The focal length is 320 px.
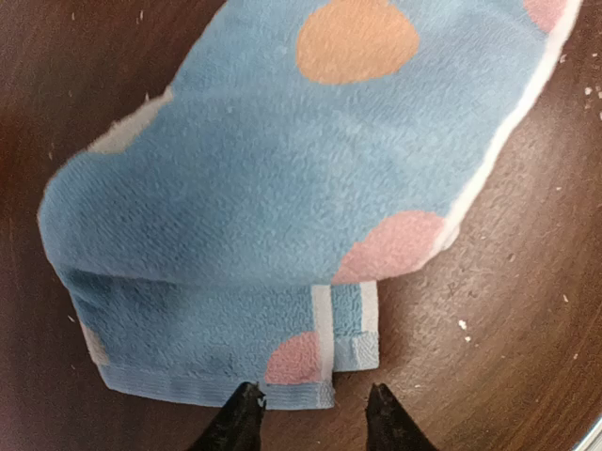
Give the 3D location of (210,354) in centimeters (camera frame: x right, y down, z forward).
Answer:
(-4.0, 4.9, 11.9)

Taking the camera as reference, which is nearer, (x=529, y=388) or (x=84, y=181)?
(x=84, y=181)

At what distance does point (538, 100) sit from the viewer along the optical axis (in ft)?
0.315

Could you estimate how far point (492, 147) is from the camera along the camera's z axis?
83mm

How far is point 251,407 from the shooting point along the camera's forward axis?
77 millimetres

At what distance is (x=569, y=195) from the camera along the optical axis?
99 mm

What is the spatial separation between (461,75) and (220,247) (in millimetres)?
92

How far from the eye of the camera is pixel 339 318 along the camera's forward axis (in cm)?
11.4

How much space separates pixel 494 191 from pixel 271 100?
3.39 inches

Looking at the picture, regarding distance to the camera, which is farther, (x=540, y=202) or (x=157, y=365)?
(x=157, y=365)

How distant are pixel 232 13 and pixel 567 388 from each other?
0.755 ft

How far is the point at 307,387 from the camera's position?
115 mm

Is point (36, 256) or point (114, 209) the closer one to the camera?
point (114, 209)

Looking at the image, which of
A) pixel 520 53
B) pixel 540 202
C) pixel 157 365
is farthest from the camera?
pixel 157 365

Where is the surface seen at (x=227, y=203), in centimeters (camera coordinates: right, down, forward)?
(-2.4, -0.9, 8.9)

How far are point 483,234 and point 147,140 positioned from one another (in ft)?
0.404

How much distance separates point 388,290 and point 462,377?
52 millimetres

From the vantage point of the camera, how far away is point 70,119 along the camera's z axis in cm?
12.2

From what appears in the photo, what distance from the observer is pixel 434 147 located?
85 millimetres

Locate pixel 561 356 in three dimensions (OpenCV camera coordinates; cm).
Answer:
(11.6, 5.6, 10.6)

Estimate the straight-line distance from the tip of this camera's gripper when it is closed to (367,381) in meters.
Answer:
0.035

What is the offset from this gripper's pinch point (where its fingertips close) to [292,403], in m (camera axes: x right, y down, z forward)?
(-0.008, 0.016, 0.024)

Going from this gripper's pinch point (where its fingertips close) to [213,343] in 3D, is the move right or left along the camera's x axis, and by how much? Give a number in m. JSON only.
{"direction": "left", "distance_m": 0.039}

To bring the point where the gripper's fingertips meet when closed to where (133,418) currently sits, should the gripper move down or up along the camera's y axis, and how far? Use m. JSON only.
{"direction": "down", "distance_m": 0.051}

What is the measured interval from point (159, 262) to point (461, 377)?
124 mm

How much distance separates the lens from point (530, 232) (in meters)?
0.103

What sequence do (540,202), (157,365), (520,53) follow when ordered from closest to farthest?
(520,53), (540,202), (157,365)
